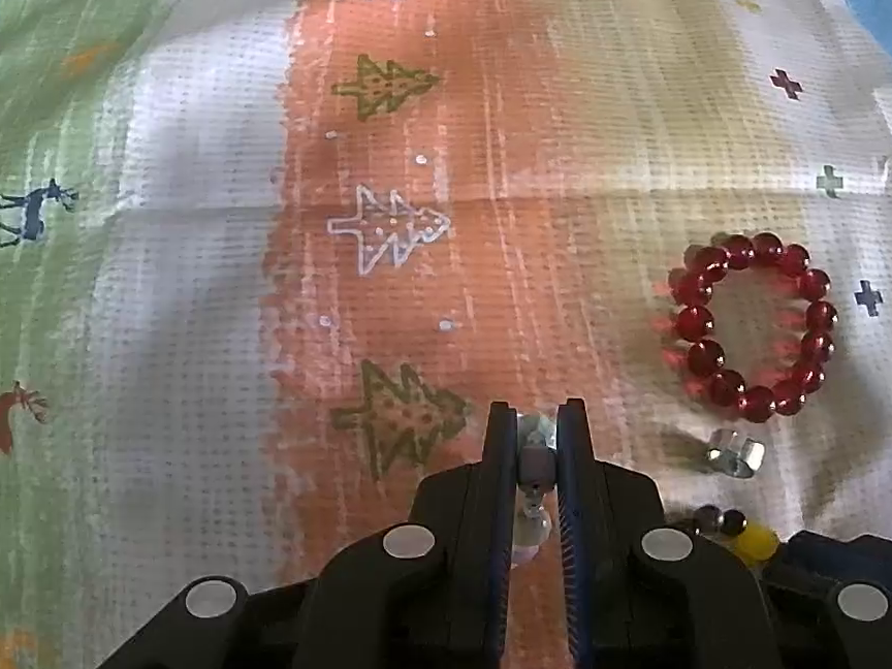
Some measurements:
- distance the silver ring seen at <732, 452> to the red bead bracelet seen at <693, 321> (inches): 1.9
